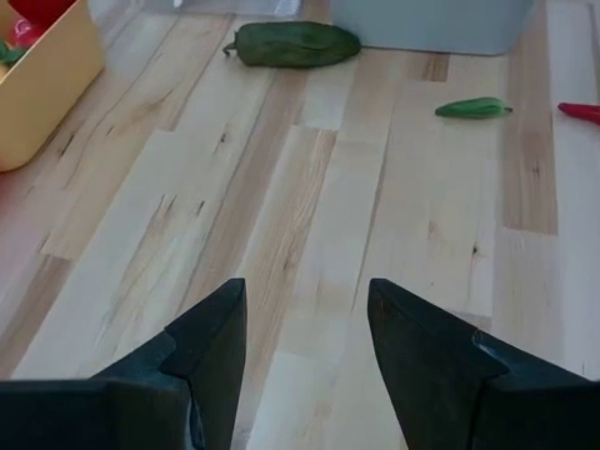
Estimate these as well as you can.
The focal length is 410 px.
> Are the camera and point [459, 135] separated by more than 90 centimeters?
nope
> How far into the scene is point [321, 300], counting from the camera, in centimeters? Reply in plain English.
Roughly 28.7 centimeters.
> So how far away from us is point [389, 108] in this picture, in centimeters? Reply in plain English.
Somewhere near 38.0 centimeters.
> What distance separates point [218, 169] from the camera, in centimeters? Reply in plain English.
Roughly 35.4 centimeters.
